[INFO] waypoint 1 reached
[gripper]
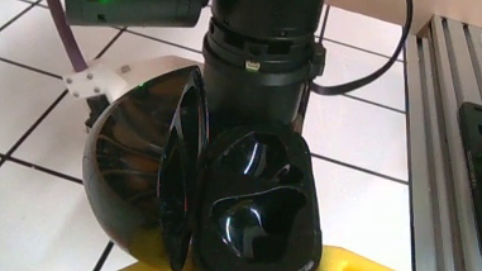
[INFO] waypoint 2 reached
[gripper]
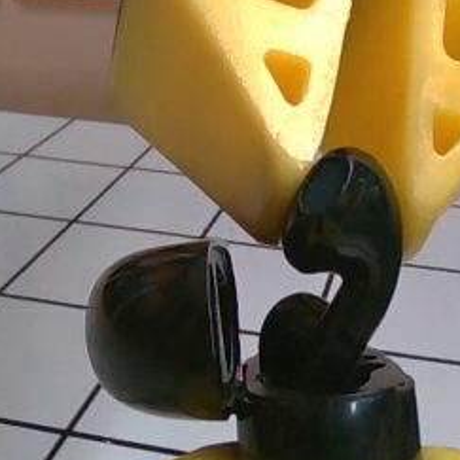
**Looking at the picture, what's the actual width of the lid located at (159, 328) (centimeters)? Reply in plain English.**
About 1.8 cm across.

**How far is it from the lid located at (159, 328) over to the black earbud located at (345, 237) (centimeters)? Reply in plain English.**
I get 2.2 cm.

